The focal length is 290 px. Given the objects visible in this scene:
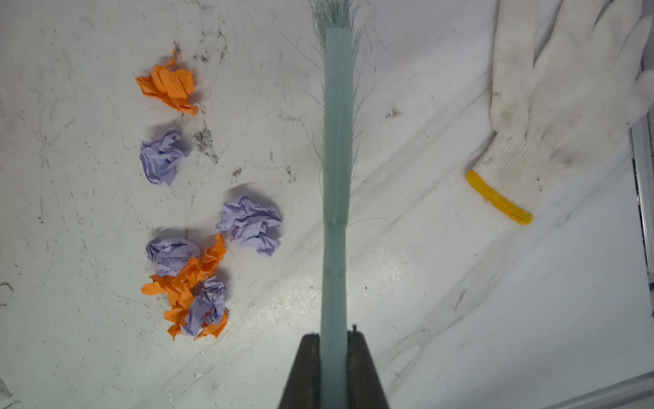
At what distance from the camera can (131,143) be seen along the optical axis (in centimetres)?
23.1

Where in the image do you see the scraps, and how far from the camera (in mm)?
(192, 286), 247 mm

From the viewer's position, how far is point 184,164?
0.773ft

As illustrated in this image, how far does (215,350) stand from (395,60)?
0.925ft

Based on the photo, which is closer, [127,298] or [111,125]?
[111,125]

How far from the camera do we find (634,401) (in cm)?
29.5

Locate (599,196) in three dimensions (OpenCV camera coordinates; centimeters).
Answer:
(24.2, -0.7, 25.1)

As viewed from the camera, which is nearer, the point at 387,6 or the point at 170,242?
the point at 387,6

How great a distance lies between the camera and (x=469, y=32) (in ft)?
0.724

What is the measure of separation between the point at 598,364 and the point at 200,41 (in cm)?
45.2

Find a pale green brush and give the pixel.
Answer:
(337,136)

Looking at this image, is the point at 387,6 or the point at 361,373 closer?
the point at 361,373

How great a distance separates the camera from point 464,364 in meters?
0.279

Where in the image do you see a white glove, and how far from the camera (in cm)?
(558, 100), 22.6 cm

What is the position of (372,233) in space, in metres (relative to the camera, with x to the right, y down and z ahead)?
(0.040, 0.023, 0.252)

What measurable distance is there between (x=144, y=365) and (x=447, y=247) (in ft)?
0.947

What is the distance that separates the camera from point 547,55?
220 mm

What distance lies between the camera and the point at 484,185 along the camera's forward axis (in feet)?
0.777

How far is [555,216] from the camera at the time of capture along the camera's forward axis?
253 mm

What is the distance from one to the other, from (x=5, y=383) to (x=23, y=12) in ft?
0.970
